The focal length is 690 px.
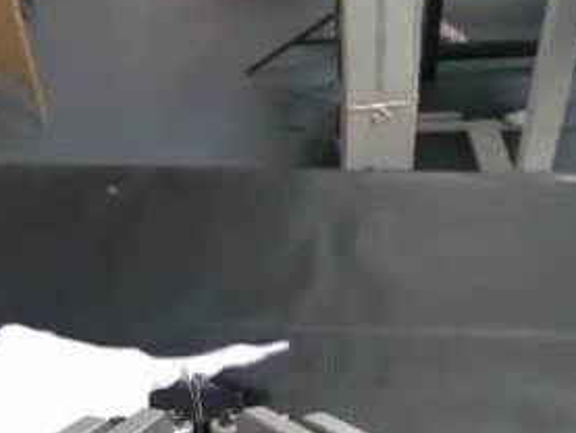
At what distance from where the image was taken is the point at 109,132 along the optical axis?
6.904 feet

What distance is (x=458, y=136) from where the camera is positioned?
192.6 cm

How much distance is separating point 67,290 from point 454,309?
0.194 m

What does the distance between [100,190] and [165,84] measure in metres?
1.997

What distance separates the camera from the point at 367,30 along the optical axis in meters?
1.095

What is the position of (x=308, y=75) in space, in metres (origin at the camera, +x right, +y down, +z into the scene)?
(0.058, -0.459, 2.308)

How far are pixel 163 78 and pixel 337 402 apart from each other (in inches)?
86.75

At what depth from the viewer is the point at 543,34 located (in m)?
1.315

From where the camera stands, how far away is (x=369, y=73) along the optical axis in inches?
44.78

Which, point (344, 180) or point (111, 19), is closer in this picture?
point (344, 180)

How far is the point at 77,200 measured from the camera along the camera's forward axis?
0.416 m

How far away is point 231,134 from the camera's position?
204.8 cm

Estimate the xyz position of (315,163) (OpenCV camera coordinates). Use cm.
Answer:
(6.4, -14.2, 189.1)

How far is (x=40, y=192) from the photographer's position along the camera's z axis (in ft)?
1.397

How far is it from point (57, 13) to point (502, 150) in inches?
81.28

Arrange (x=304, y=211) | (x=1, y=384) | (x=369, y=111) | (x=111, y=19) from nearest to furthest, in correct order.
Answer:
(x=1, y=384), (x=304, y=211), (x=369, y=111), (x=111, y=19)

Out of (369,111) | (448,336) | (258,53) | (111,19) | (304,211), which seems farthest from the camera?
(111,19)

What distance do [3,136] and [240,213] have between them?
195.7 centimetres

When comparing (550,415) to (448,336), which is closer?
(550,415)

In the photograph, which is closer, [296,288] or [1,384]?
[1,384]

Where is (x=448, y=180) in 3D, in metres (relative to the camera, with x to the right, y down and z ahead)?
(0.089, -0.021, 0.416)

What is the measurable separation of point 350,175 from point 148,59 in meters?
2.232

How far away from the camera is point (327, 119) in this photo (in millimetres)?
2074
